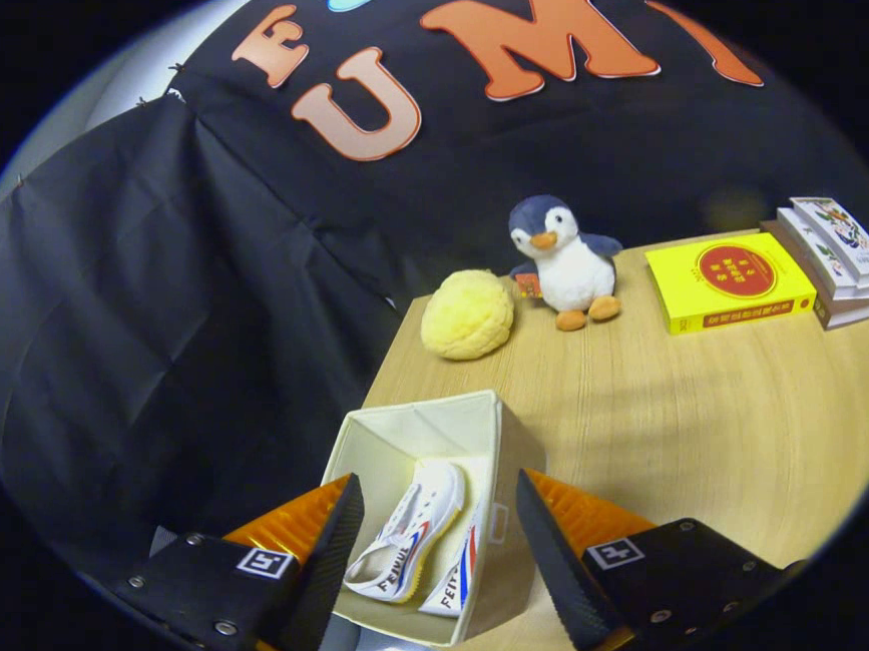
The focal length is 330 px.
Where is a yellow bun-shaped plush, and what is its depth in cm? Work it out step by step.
Position in the image: (468, 314)
Edge pixels: (421, 315), (514, 315)
Size in pixels = 514 - 421 = 93 px
True size ≈ 16.7 cm
Distance = focal length · true size / size in pixels = 330 · 16.7 / 93 = 59.3 cm
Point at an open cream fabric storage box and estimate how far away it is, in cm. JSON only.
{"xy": [472, 427], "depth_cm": 35.9}
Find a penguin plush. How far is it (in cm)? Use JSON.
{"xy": [564, 261], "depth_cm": 47.4}
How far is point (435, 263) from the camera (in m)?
1.028
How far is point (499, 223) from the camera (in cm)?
78.9
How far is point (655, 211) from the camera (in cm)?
55.1
